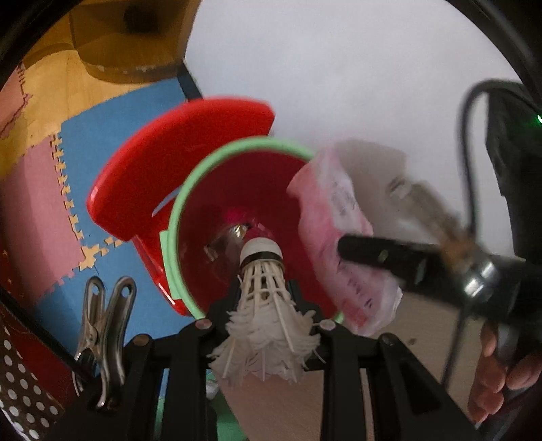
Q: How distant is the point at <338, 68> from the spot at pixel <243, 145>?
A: 19.6 cm
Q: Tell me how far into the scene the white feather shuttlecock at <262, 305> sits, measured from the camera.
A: 10.0 cm
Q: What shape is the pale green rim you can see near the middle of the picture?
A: Round, like a ring
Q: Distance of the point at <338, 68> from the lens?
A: 22.2 cm
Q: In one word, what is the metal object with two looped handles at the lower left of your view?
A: Scissors
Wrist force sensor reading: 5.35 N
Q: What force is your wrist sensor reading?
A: 5.35 N
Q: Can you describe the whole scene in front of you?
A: My black gripper is in the foreground, with a white feathered object at its tips, over a round red container with a pale green rim. A crinkled pinkish-white translucent item is at the container's right side, and a bright red object sits behind it. On the left there is a pair of metal looped handles on a blue and pink patterned surface, and part of a person's hand shows at the right edge.
